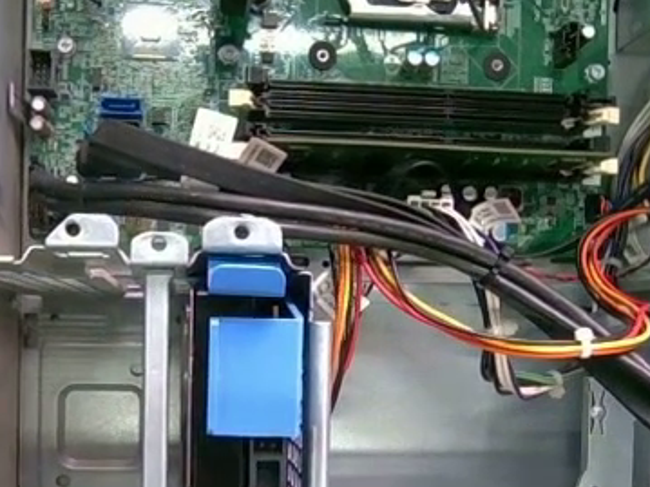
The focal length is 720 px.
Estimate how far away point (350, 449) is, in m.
0.318
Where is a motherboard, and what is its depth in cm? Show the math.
Position in the image: (413, 51)
Edge pixels: (28, 78), (607, 78)
Span in the image = 607 - 28 = 579 px
Real span: about 24.4 cm
Distance from the camera = focal length * real span / span in the image = 720 * 24.4 / 579 = 30.3 cm
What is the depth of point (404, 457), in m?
0.320
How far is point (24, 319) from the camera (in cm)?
30.3
